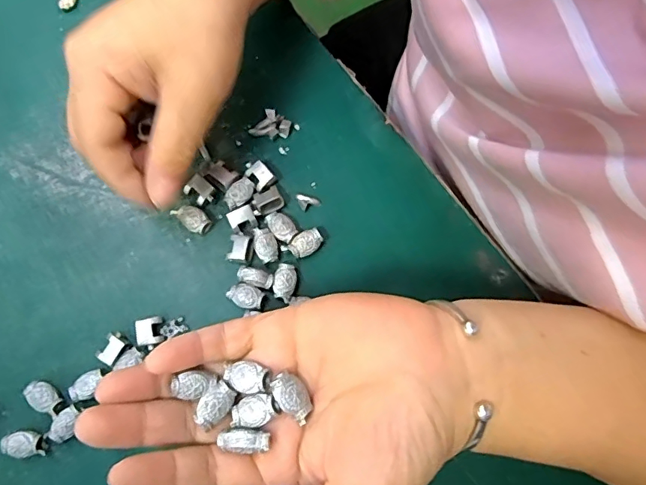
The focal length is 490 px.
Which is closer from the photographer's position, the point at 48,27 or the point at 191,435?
the point at 191,435

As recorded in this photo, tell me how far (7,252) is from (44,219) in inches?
1.05

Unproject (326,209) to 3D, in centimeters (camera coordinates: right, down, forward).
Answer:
(0.2, -1.9, 28.0)

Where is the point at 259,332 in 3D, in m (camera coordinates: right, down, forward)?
(-0.027, 0.038, 0.204)

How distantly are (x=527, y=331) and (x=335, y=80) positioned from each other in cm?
18.3

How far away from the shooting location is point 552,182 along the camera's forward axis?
0.21 meters

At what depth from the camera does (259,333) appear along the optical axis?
0.669ft

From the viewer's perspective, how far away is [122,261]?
0.27 meters

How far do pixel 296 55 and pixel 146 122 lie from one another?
0.11 m

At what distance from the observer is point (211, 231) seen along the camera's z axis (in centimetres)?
27.6

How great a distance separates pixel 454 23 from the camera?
0.22m

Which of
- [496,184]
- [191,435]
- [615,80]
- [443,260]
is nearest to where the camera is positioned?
[615,80]

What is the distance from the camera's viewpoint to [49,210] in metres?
0.28

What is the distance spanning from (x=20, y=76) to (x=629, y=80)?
0.32 metres

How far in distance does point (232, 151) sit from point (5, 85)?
151 millimetres

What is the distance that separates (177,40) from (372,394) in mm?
164

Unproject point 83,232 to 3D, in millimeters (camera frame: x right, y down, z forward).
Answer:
(-138, -6, 275)

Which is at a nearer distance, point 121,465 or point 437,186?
point 121,465

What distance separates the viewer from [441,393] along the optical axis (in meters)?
0.18

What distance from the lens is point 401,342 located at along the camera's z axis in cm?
18.3

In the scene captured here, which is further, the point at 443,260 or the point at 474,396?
the point at 443,260

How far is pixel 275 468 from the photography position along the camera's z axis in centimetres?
19.8

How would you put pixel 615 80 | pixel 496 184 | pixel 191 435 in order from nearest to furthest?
pixel 615 80 → pixel 191 435 → pixel 496 184
